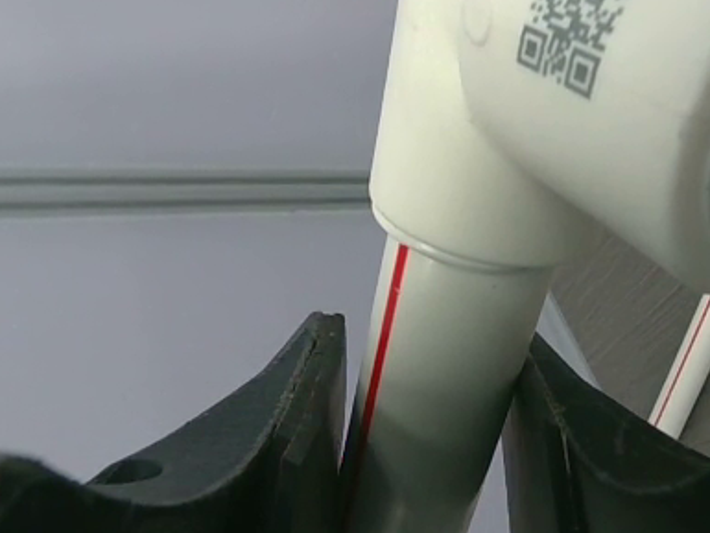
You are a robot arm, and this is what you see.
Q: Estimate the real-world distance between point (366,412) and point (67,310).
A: 0.528 m
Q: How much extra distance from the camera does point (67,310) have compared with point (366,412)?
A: 0.478 m
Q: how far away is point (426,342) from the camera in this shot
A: 0.103 m
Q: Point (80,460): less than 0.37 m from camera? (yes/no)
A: no
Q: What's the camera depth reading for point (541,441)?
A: 0.090 m
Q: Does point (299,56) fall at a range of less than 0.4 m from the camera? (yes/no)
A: no
